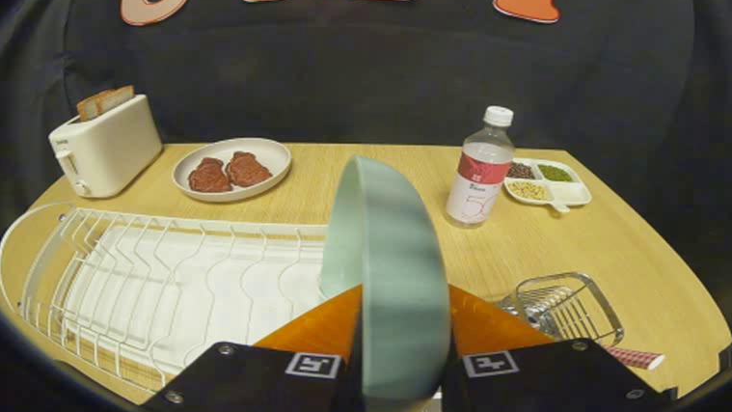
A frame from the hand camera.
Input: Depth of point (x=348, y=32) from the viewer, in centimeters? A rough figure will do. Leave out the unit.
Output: 50
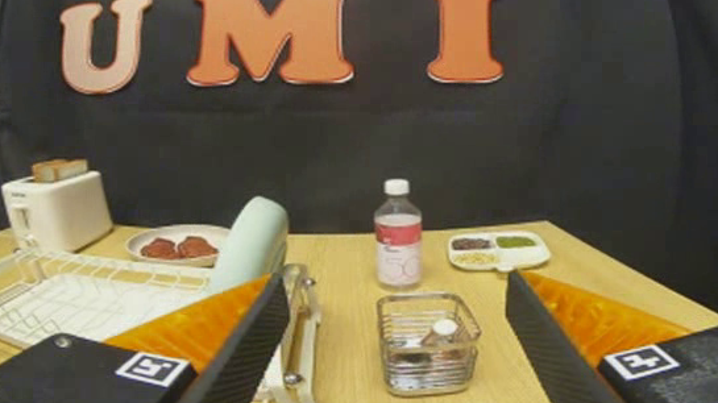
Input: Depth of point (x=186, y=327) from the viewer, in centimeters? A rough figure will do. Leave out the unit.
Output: 11
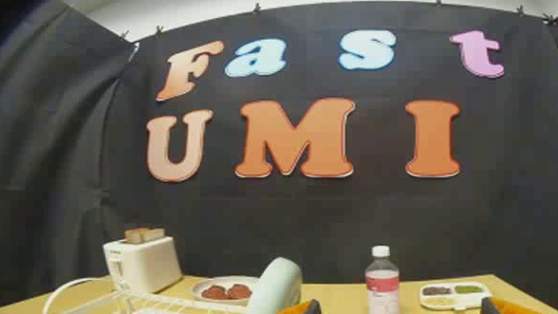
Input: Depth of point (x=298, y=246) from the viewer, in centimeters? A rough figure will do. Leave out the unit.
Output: 84
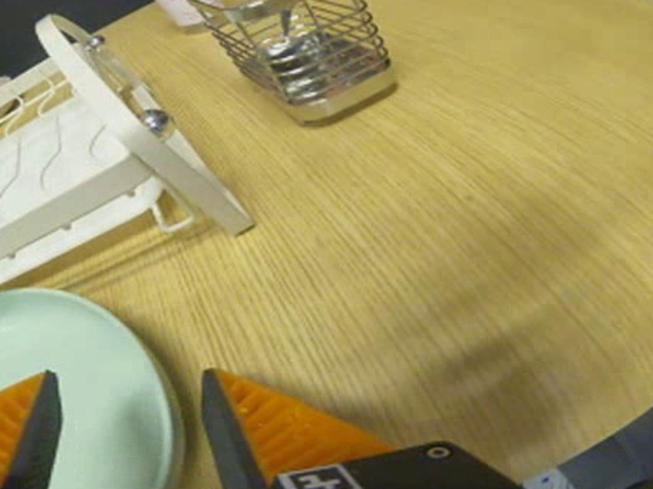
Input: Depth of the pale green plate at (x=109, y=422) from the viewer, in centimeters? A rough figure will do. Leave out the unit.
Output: 17
